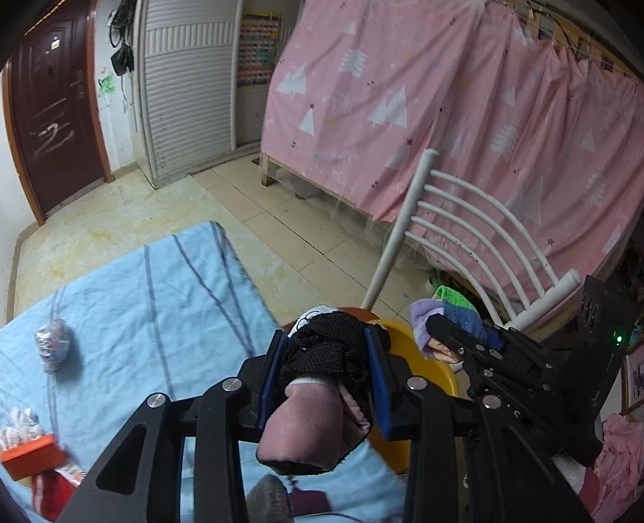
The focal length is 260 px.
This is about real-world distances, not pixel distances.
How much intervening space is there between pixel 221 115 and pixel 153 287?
76.56 inches

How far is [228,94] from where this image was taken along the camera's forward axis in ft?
5.163

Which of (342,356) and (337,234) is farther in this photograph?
(337,234)

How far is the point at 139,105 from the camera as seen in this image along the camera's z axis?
1117 mm

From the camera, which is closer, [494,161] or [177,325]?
[177,325]

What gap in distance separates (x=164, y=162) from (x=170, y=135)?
0.718ft

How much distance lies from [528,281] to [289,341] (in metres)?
1.173

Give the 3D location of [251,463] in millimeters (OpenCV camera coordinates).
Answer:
(-56, 157, 148)

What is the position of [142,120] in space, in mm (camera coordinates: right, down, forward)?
(-1200, -964, 1205)

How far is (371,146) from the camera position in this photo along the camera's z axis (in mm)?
1128

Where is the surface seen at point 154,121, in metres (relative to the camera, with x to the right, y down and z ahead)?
(-1.145, -0.973, 1.278)

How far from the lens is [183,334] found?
21.5cm

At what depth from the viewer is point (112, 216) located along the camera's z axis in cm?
136.9

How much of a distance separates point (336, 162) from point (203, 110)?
1.163 metres

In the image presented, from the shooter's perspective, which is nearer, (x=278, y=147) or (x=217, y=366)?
(x=217, y=366)

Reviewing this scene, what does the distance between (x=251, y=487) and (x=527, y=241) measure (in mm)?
487

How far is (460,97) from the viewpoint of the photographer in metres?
0.819

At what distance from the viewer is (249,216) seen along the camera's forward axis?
4.991ft

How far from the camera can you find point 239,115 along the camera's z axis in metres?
1.814

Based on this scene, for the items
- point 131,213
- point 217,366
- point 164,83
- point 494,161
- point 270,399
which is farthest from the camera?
point 131,213

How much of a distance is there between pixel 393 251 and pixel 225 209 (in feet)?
4.245

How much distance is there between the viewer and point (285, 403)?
2.83 inches

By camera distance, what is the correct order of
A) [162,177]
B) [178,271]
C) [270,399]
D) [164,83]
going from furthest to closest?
[162,177] > [164,83] > [178,271] > [270,399]
